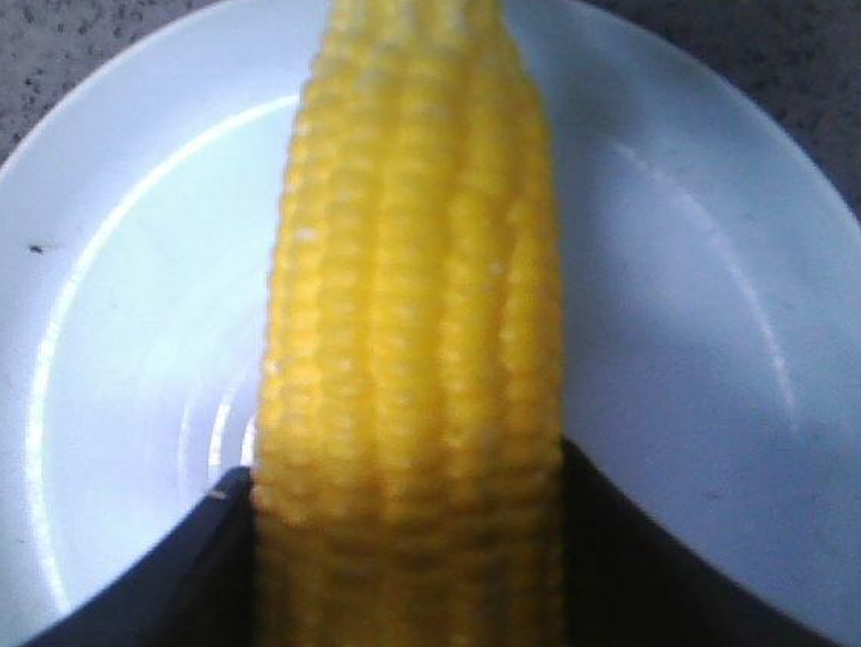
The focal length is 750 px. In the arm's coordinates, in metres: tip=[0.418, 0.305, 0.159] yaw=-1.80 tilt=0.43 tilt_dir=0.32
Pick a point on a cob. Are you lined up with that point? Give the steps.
Cob: at (408, 465)
Going straight down, the gripper lands at: (414, 520)
Gap right in the image ≈ 0.004 m
Gap up in the image ≈ 0.012 m
Image right, in the arm's axes = (cos(yaw), sin(yaw)) = (cos(-1.80), sin(-1.80)) = (-0.227, -0.974)
Image up, in the arm's axes = (-sin(yaw), cos(yaw)) = (0.974, -0.227)
Move = gap right * image right + gap up * image up = 0.004 * (-0.227, -0.974) + 0.012 * (0.974, -0.227) = (0.011, -0.007) m
Goal = tip + move = (0.418, 0.305) + (0.011, -0.007) = (0.429, 0.298) m
Length of the move = sqrt(0.011^2 + (-0.007)^2) = 0.013 m
Lined up (within 0.02 m)? 0.013 < 0.02, so yes
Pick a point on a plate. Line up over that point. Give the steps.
Plate: at (85, 384)
Going straight down, the gripper lands at: (414, 520)
Gap right in the image ≈ -0.077 m
Gap up in the image ≈ 0.019 m
Image right, in the arm's axes = (cos(yaw), sin(yaw)) = (cos(-1.80), sin(-1.80)) = (-0.227, -0.974)
Image up, in the arm's axes = (-sin(yaw), cos(yaw)) = (0.974, -0.227)
Move = gap right * image right + gap up * image up = -0.077 * (-0.227, -0.974) + 0.019 * (0.974, -0.227) = (0.036, 0.071) m
Goal = tip + move = (0.418, 0.305) + (0.036, 0.071) = (0.454, 0.376) m
Length of the move = sqrt(0.036^2 + 0.071^2) = 0.080 m
Lined up to begin with (within 0.02 m)? 0.080 >= 0.02, so no
